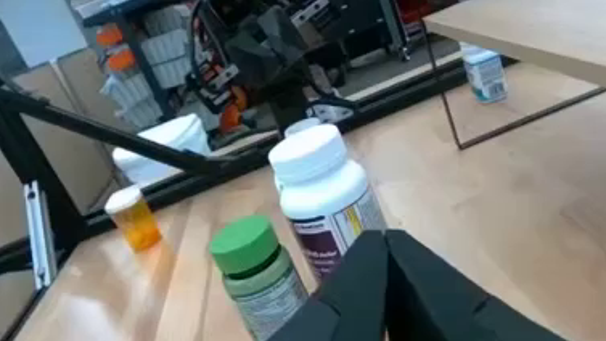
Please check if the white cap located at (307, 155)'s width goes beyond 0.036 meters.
Yes.
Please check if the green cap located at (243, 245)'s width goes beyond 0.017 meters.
Yes.
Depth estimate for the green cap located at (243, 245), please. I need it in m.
Somewhere near 0.330 meters.
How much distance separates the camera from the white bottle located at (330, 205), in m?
The camera is 0.336 meters from the white bottle located at (330, 205).
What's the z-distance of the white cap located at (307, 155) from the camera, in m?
About 0.335 meters from the camera.
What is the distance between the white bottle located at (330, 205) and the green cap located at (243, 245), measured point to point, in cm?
Roughly 6.0 centimeters in a straight line.
